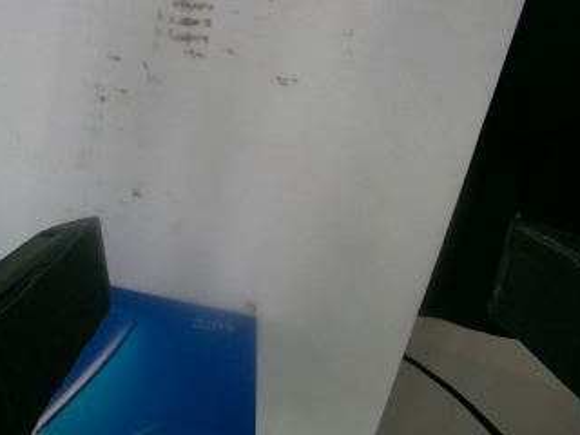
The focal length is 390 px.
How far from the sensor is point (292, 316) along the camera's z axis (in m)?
0.35

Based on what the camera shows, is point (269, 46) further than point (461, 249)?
No

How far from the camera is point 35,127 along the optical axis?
0.29 meters

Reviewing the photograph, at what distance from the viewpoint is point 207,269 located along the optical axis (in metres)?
0.33

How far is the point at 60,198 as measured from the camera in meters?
0.30

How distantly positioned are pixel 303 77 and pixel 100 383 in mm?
247

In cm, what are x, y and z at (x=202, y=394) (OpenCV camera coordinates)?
(-5.2, 10.5, 23.0)

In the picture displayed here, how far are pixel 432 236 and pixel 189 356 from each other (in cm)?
21.8

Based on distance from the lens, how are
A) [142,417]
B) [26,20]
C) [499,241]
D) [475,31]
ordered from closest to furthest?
[142,417], [26,20], [475,31], [499,241]

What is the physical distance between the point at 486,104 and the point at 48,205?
358 millimetres

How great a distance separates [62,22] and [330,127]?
0.21 m

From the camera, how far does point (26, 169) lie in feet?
0.97

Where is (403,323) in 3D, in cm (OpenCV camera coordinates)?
(10.0, 9.4, 35.7)

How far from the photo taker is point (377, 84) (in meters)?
0.31

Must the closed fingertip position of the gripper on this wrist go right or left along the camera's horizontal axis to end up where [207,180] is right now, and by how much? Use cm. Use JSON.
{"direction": "left", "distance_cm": 6.7}

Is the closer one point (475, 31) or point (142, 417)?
point (142, 417)

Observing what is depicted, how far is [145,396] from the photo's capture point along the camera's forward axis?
21.6 centimetres

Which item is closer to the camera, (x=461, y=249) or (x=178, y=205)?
(x=178, y=205)

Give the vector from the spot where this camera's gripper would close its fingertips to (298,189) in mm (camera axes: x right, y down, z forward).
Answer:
(5, -30, 206)

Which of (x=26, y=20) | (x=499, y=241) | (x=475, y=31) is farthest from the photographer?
(x=499, y=241)

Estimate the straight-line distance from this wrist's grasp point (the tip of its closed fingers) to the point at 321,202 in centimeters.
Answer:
21.2

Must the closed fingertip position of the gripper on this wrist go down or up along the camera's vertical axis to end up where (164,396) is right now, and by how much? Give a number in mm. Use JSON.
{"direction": "down", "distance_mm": 95}

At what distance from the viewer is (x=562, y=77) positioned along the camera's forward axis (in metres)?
0.46

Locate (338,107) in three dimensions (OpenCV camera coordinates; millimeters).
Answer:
(36, -85, 308)

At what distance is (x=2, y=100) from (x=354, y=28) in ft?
0.89

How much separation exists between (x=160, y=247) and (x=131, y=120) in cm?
10.4

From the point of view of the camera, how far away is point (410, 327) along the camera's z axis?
1.178ft
